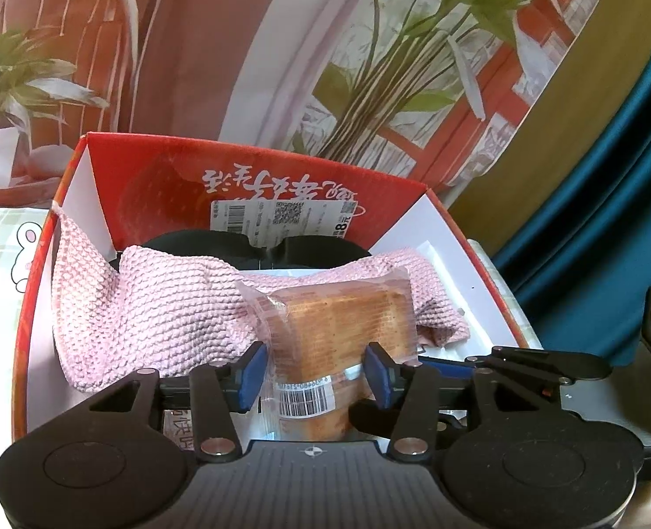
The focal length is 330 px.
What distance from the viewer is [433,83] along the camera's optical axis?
353 millimetres

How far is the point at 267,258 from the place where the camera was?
0.28 metres

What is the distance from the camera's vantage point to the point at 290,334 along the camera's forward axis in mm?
140

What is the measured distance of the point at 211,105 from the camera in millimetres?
313

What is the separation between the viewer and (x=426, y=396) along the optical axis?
3.18 inches

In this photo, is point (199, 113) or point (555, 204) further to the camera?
point (555, 204)

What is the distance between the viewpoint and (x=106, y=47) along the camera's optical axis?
0.21 m

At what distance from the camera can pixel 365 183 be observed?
27.2cm

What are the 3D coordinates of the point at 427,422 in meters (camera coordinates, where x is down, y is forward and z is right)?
(0.037, 0.067, 0.024)

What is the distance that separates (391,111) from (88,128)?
0.37 meters

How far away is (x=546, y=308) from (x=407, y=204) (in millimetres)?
475

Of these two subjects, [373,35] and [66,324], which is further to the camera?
[373,35]

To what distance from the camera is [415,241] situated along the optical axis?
0.30m

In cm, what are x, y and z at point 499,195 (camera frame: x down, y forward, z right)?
(-13.3, 55.4, 33.4)

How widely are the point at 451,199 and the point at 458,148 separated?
0.10 m

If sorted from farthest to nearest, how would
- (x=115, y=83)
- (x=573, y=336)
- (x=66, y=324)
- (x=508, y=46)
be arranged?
(x=573, y=336) > (x=508, y=46) > (x=115, y=83) > (x=66, y=324)

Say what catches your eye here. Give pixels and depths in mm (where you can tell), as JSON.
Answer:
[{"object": "open red cardboard box", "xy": [250, 182], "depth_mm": 235}, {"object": "pink knitted cloth", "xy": [154, 314]}]

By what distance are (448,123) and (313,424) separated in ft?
1.37
